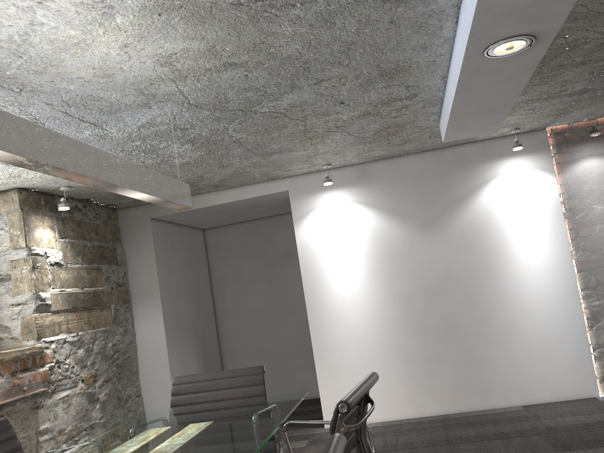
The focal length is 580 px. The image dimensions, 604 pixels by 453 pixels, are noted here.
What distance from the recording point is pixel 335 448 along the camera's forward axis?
3.87 feet

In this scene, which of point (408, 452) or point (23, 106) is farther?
point (408, 452)

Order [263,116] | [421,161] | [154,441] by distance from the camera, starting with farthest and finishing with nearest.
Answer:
[421,161] > [263,116] > [154,441]

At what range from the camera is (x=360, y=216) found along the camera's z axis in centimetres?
492

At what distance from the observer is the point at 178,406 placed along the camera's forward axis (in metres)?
2.80

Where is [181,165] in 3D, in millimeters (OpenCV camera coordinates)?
(-840, -428, 4076)

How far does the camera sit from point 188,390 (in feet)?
9.23

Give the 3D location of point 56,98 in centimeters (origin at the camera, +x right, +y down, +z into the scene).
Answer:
(-107, -56, 257)

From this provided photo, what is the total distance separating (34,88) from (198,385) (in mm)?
1519

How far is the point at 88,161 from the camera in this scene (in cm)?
191

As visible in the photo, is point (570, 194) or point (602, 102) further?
point (570, 194)

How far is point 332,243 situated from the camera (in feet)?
16.2

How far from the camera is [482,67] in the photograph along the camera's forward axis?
2.59 m

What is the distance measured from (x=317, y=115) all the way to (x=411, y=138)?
1.17 m

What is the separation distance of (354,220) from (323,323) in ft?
2.98

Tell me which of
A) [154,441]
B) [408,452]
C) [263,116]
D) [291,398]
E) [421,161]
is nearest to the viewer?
[154,441]

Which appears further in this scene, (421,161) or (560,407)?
(421,161)

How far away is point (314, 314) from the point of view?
493 cm

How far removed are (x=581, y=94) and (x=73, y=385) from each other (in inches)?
157

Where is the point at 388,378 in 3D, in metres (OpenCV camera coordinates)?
(0.72, 1.25, 4.77)

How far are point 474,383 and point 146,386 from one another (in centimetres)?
281

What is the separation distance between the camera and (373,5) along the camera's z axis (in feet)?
7.03

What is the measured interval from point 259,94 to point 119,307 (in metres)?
2.85
